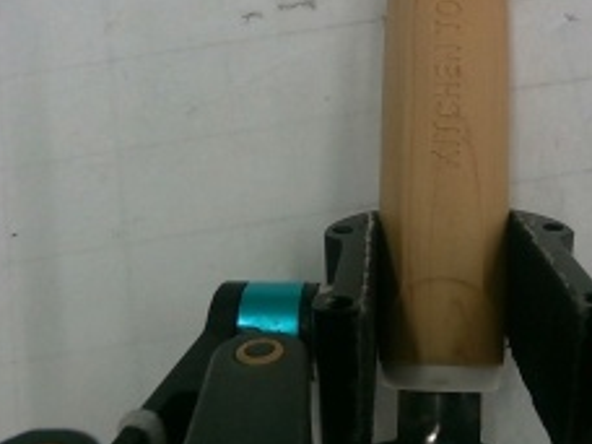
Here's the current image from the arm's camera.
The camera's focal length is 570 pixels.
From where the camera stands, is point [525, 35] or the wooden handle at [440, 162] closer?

The wooden handle at [440, 162]

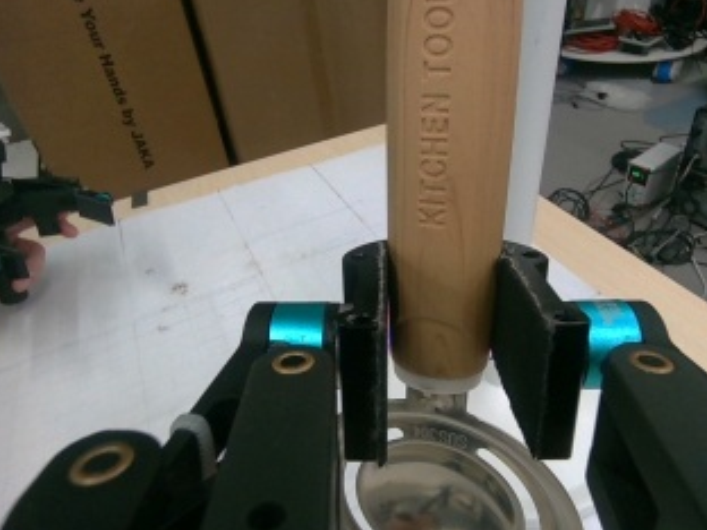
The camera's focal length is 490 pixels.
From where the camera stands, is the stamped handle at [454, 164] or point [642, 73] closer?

The stamped handle at [454, 164]

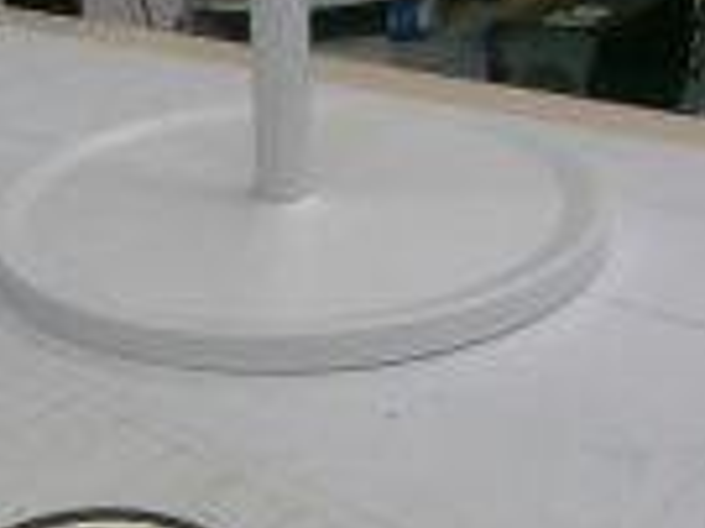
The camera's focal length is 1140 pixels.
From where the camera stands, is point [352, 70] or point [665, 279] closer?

Point [665, 279]

